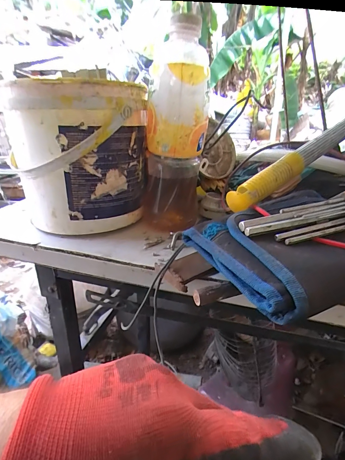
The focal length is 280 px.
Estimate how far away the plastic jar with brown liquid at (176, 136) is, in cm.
40.0
